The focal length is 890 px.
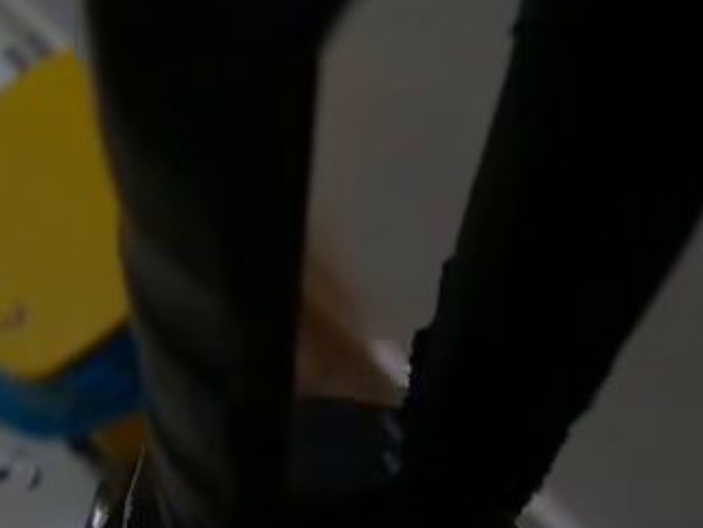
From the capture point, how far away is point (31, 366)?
0.527 metres

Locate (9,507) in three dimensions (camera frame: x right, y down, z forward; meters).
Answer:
(-0.305, 0.217, 0.750)

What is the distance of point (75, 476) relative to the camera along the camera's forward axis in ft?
2.499

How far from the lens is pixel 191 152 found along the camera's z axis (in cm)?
4.9

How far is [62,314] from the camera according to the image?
0.542 m

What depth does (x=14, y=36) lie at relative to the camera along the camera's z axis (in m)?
0.991

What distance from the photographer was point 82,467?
0.765 metres

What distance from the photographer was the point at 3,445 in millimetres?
776

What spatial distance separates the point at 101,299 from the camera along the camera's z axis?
0.545 m

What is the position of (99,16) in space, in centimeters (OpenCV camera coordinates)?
(-1.4, -1.4, 4.9)

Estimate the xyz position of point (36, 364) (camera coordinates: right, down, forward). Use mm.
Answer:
(-196, 62, 527)

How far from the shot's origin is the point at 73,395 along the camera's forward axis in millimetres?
555
